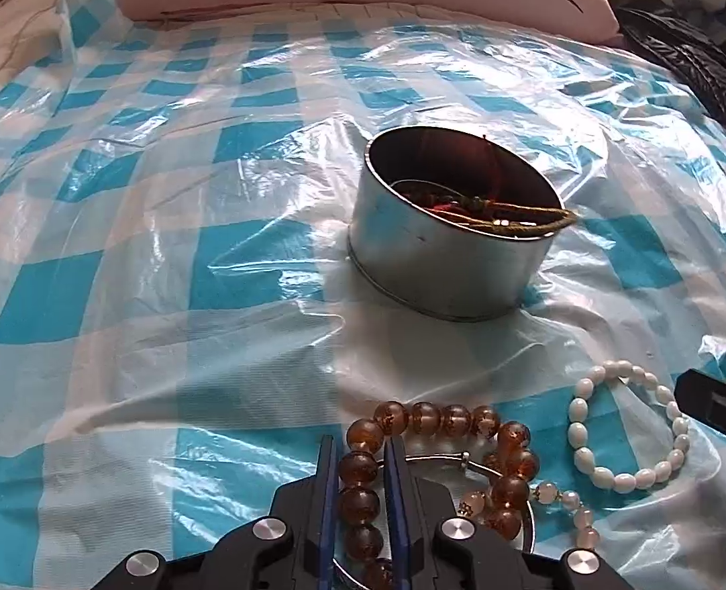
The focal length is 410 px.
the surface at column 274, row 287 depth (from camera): 6.7 inches
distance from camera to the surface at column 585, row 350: 6.6 inches
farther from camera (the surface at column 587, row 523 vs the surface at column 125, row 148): the surface at column 125, row 148
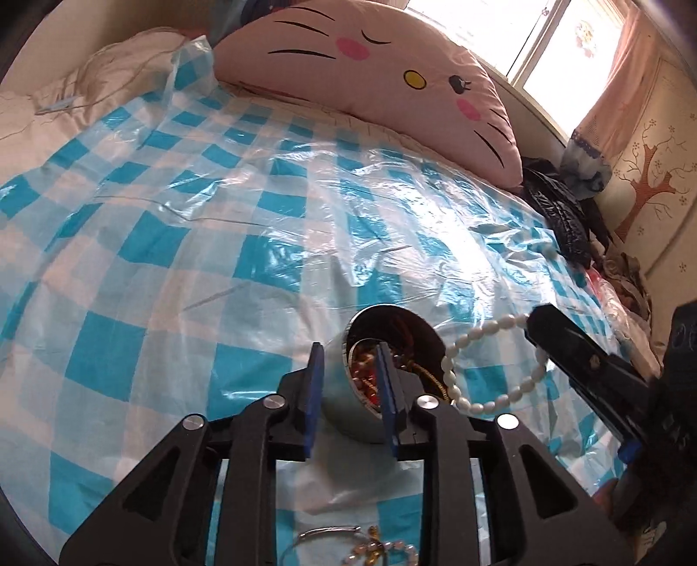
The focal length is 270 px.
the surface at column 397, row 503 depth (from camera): 5.4 inches
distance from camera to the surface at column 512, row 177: 30.1 inches
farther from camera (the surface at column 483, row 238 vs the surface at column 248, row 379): the surface at column 483, row 238
